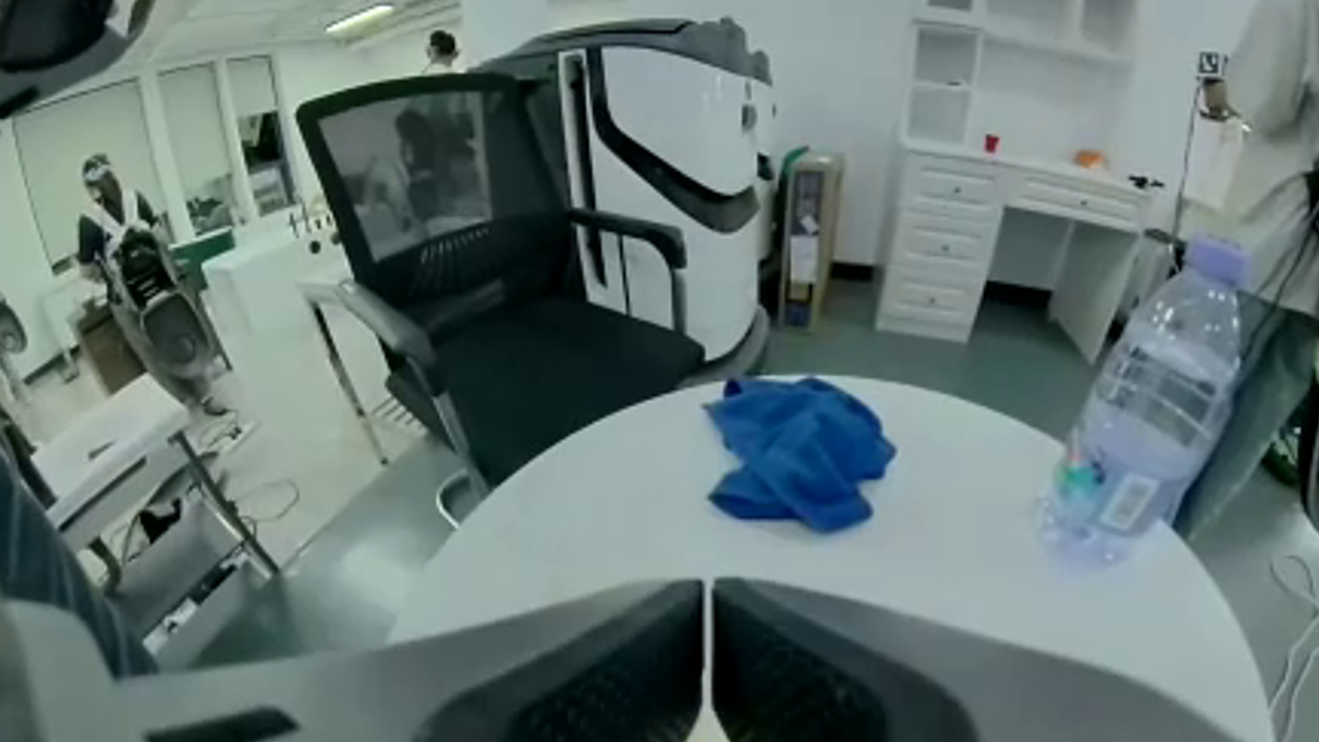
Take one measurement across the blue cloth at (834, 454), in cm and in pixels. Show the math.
True size ≈ 10.1 cm
Opposite edges: (737, 454), (893, 454)
Size in the image = 893 - 737 = 156 px
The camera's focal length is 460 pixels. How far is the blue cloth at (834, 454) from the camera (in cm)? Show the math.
Distance from the camera = focal length * true size / size in the image = 460 * 10.1 / 156 = 29.8 cm
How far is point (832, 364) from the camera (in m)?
1.61
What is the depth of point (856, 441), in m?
0.28
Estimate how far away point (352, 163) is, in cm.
66.8
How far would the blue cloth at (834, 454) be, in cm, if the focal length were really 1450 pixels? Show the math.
Distance from the camera = focal length * true size / size in the image = 1450 * 10.1 / 156 = 93.9 cm
